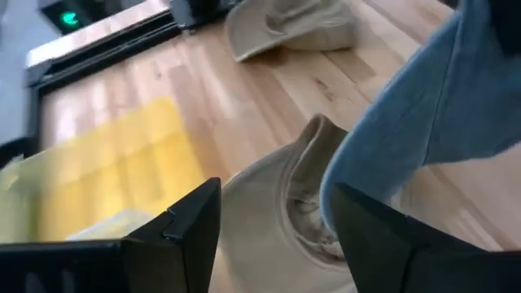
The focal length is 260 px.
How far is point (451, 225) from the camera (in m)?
0.28
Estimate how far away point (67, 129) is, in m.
0.47
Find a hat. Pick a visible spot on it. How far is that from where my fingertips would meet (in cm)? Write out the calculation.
Where the fingertips would meet: at (286, 195), depth ≈ 11.0 cm
Hat: at (310, 24), depth ≈ 44.9 cm
Forward = object depth - fingertip depth = 44.9 - 11.0 = 33.9 cm
Right of the fingertips ≈ 7.2 cm
Down from the fingertips ≈ -23.2 cm
Distance = sqrt(forward^2 + right^2 + down^2) = sqrt(33.9^2 + 7.2^2 + (-23.2)^2) = 41.7 cm
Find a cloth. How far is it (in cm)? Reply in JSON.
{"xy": [442, 118], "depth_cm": 14.3}
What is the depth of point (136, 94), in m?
0.48
